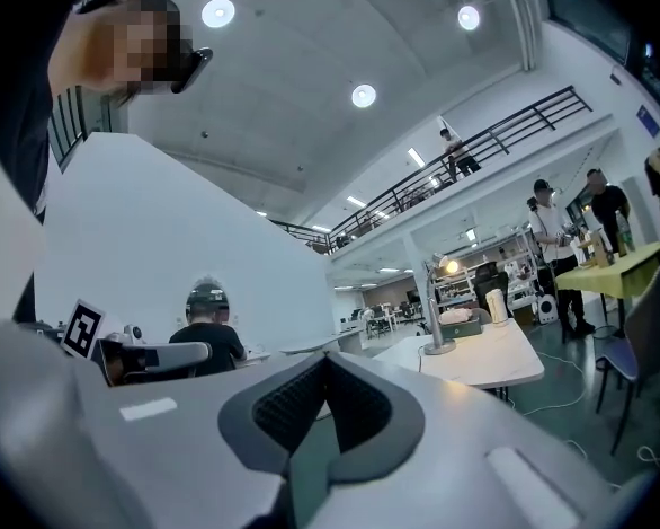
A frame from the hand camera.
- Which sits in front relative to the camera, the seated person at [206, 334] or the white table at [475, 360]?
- the white table
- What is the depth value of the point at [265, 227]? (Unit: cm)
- 234 cm
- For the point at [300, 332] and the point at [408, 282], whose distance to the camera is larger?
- the point at [408, 282]
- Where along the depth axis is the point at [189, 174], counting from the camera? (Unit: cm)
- 175 cm
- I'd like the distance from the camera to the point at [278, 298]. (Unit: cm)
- 212 cm
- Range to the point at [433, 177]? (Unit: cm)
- 321 cm
